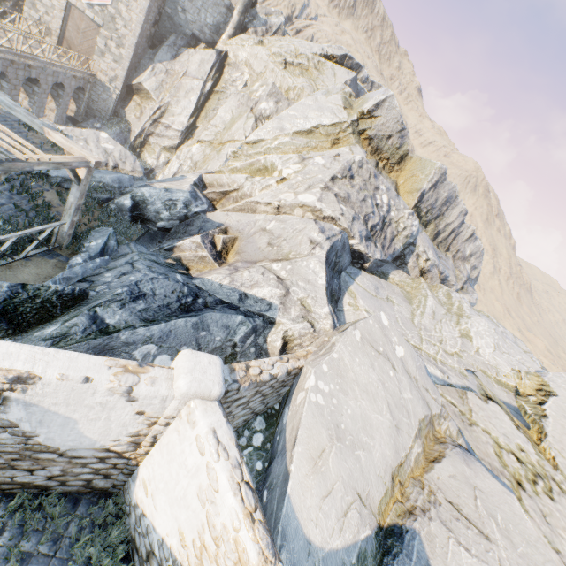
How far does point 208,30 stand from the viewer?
1115 inches

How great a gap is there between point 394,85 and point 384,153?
77.4 m

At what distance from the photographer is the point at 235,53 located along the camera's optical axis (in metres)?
27.7

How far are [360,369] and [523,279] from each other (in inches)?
3023

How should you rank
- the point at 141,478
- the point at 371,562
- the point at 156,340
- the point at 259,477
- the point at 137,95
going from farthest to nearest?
the point at 137,95 → the point at 156,340 → the point at 259,477 → the point at 141,478 → the point at 371,562

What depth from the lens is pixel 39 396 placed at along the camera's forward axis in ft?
10.9

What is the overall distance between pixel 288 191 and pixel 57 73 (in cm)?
2560

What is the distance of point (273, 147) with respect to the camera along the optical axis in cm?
2016

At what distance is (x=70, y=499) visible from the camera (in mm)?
4715

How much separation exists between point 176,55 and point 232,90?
7.13m

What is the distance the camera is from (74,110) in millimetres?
28359

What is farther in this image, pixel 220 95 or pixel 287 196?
pixel 220 95

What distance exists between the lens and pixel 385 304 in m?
11.8

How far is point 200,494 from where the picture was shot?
364 cm

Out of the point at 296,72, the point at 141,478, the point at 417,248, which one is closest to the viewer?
the point at 141,478

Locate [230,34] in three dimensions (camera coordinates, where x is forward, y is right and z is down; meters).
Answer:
(28.00, -5.21, -24.63)

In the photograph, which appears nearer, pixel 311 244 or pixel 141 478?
pixel 141 478

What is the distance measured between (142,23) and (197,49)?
4.85m

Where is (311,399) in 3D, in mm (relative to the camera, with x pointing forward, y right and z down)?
(5230, 531, 2149)

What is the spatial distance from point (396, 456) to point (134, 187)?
43.8 feet

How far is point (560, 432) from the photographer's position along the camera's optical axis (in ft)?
26.3

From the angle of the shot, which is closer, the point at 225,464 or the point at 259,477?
the point at 225,464

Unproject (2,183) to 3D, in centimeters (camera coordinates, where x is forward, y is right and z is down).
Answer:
(916, -909, -322)
